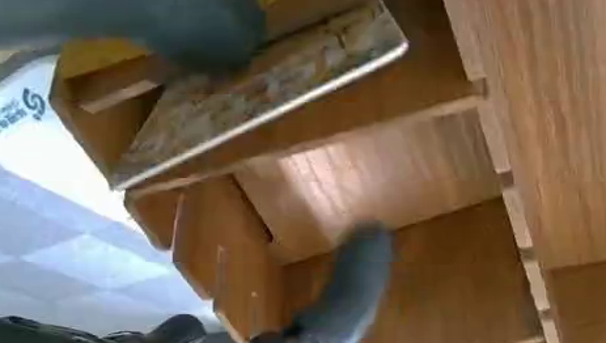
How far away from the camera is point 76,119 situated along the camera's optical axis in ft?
0.476

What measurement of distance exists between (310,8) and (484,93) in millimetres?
42

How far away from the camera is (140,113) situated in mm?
167

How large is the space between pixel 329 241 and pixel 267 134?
0.313 feet

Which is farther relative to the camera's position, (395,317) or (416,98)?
(395,317)

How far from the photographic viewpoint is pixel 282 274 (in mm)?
237

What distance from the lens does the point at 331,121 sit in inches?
5.55

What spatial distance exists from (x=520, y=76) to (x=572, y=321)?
94 mm

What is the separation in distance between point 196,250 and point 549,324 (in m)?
0.110

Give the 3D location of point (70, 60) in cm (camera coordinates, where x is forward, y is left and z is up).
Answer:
(15.0, 6.3, 3.0)

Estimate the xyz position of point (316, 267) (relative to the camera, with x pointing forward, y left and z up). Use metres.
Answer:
(0.232, -0.005, -0.040)

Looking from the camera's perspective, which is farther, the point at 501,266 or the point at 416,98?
the point at 501,266

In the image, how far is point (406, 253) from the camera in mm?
215

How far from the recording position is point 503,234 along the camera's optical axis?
0.658ft

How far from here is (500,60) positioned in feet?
0.557

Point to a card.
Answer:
(263, 89)

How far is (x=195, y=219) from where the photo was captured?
0.189m
